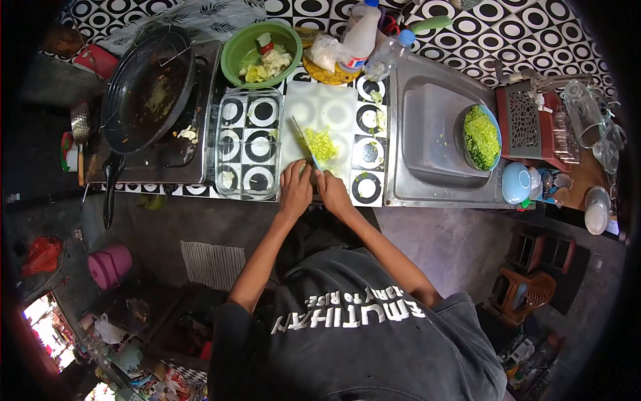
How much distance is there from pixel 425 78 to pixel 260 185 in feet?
2.053

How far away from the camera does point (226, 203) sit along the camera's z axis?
1.317 metres

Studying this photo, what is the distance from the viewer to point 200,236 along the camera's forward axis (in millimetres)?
1317

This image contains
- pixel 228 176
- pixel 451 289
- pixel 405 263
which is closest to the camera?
pixel 405 263

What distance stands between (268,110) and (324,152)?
195 mm

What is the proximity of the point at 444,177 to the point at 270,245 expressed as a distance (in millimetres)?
644

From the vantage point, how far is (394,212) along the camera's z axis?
143.5 cm

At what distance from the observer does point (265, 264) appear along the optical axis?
424 millimetres

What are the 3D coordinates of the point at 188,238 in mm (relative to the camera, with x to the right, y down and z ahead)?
(-995, 338, 1312)

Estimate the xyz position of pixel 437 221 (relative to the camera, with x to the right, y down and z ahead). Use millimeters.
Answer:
(981, 225, 1489)

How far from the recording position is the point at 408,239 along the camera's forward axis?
4.906 ft

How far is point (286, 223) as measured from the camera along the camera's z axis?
48.7cm

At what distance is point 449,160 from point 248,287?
0.660m

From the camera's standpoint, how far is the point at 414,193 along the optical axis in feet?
1.892

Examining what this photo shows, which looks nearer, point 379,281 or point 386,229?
point 379,281

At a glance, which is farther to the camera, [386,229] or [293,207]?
[386,229]

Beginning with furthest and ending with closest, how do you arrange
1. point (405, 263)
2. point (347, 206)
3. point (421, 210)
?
point (421, 210) > point (347, 206) > point (405, 263)

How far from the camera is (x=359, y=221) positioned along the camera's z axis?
43.6cm

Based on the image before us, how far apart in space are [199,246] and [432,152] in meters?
1.573

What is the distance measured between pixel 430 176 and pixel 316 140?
438 millimetres

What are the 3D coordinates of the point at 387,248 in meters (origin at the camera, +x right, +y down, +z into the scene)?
(0.142, 0.113, 0.399)

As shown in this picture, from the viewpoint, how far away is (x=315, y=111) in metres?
0.530

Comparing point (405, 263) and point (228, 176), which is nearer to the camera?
point (405, 263)
